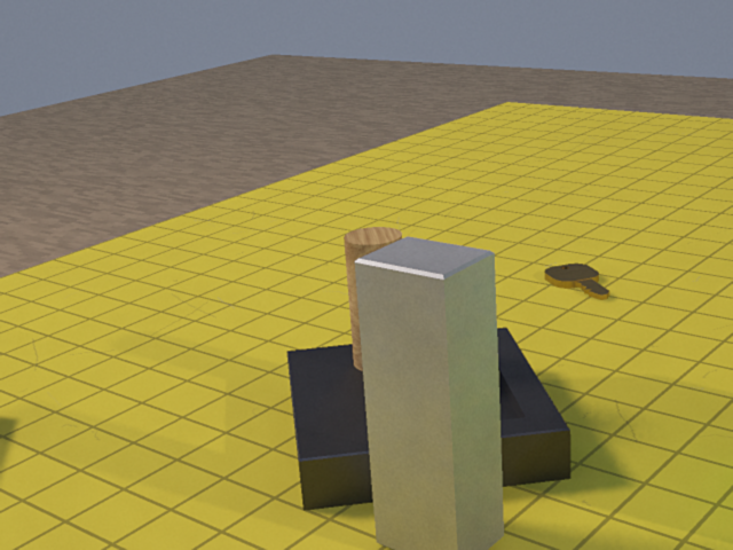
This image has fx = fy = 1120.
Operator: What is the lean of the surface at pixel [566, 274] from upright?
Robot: About 89°.
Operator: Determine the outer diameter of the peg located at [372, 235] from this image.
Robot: About 2 cm.
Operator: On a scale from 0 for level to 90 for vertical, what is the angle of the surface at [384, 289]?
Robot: About 90°.
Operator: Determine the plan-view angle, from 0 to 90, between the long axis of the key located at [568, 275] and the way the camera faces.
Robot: About 15°.
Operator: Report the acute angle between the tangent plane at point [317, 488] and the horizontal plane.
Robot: About 90°.
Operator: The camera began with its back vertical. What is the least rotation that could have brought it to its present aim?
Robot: About 19°.
